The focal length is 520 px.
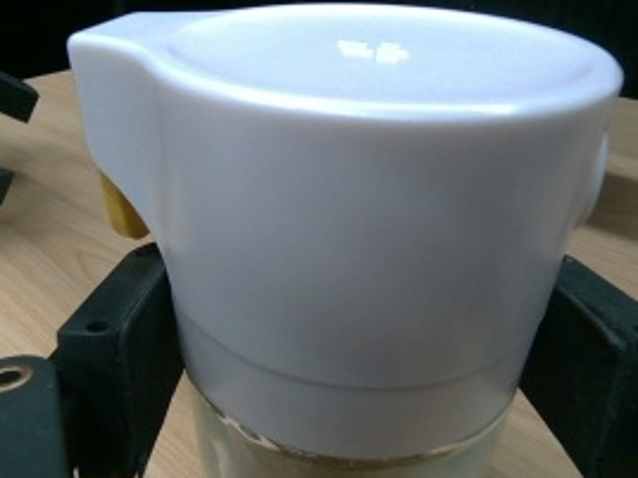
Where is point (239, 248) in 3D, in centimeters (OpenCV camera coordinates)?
(-0.9, 0.1, 6.1)

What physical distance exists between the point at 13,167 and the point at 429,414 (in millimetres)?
349

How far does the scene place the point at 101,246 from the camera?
0.850 feet

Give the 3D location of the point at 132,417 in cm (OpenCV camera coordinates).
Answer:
(-2.5, 2.4, 6.8)

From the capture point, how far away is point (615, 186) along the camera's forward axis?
1.131ft

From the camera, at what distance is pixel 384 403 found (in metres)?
0.069

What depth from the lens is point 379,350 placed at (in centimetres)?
6.5

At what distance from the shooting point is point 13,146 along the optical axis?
366 mm

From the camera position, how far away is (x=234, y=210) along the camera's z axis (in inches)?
2.32

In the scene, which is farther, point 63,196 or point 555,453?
point 63,196

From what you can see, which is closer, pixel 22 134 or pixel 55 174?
pixel 55 174

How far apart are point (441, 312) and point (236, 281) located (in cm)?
2.5

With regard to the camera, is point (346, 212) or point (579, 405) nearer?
point (346, 212)

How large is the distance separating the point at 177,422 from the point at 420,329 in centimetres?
13.1

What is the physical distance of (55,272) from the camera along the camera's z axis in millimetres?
237

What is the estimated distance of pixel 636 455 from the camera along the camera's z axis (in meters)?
0.072

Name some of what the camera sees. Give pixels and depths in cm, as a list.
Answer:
- jar (355, 227): 5.6 cm
